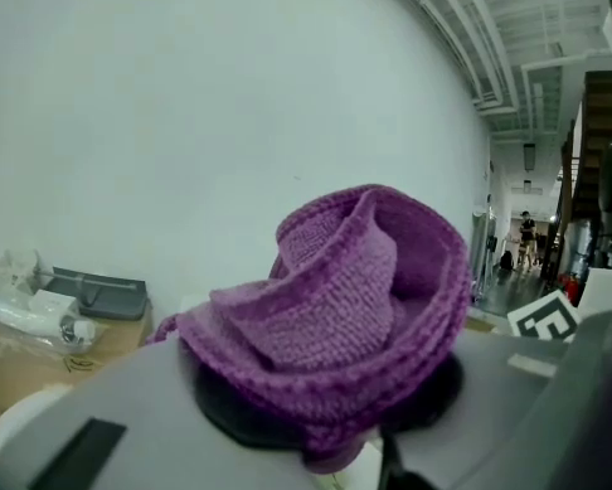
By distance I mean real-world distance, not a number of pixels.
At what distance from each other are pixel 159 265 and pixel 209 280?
14.6cm

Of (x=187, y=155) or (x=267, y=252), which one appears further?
(x=267, y=252)

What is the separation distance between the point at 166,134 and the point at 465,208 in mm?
2177

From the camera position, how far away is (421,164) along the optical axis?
0.93m

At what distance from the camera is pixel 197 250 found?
1.630ft

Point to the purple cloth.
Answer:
(355, 309)

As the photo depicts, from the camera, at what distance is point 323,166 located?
2.050 feet

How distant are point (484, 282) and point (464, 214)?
3.019ft

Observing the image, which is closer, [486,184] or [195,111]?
[195,111]

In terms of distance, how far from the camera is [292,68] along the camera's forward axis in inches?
18.73

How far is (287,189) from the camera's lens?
1.917 feet

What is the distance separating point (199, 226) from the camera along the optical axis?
1.595 ft

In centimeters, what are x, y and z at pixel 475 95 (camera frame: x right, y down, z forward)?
(198.7, -167.8, 129.1)

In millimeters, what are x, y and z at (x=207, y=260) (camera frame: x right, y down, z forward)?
(-281, 48, 517)

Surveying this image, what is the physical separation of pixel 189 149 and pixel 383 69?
0.96 metres

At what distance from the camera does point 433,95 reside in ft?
2.96

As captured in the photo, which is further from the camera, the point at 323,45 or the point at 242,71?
the point at 323,45

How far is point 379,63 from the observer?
2.079ft
